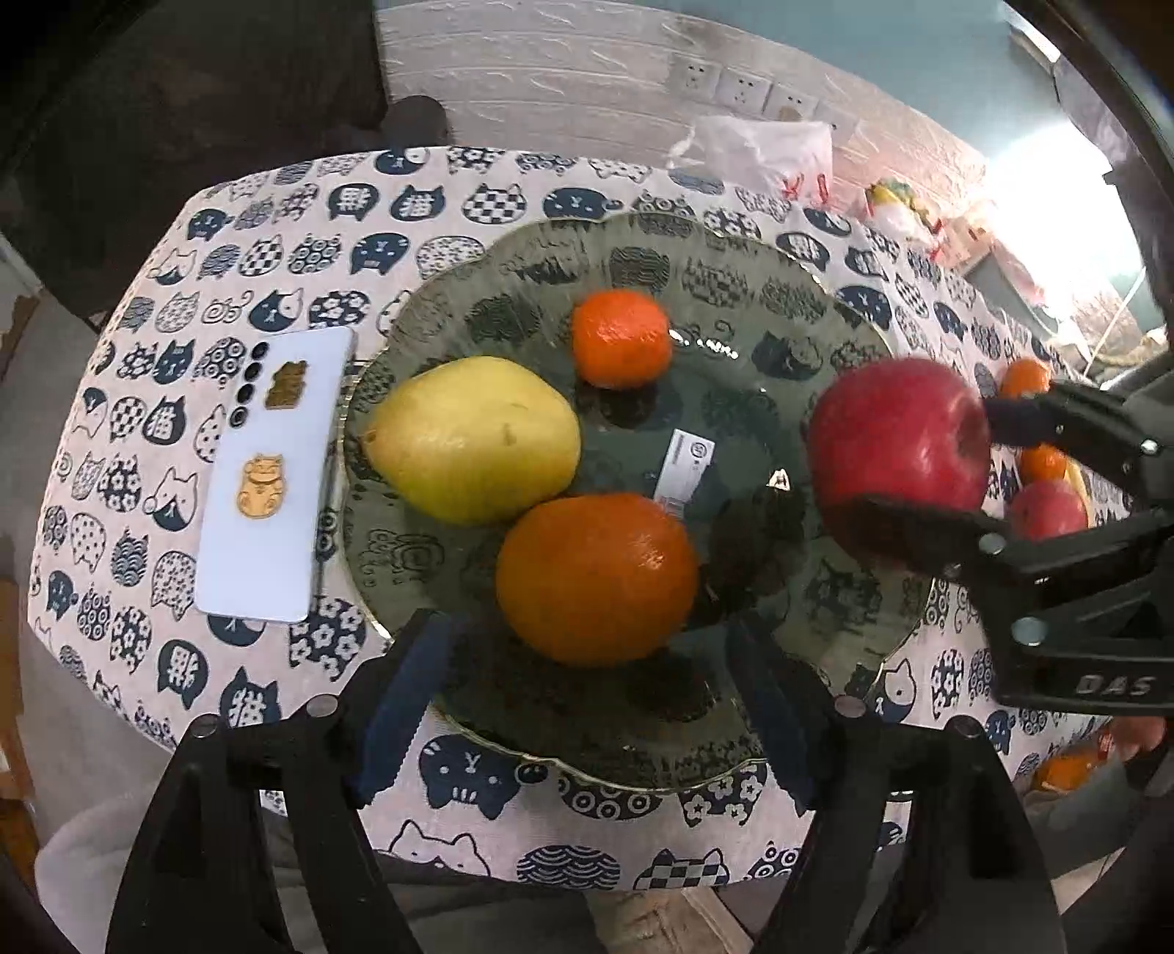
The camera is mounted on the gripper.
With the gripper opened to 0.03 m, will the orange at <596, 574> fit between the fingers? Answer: no
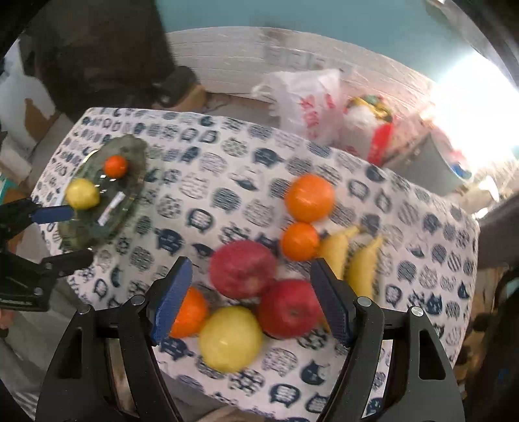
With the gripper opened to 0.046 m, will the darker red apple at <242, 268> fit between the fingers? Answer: no
